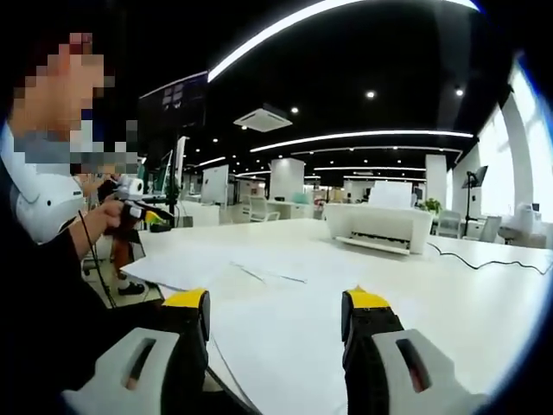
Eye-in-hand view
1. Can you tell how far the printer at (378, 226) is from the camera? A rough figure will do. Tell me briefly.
From the lens, the printer at (378, 226) is about 58cm away.
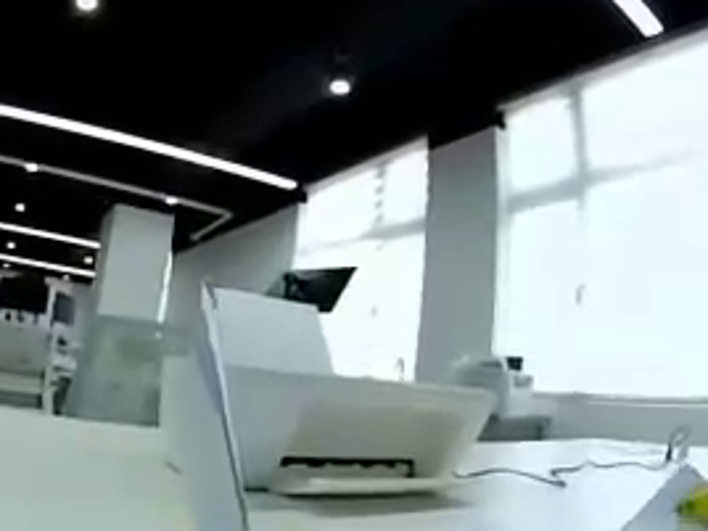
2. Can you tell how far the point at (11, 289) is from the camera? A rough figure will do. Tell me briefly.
From the lens, the point at (11, 289) is about 500cm away.
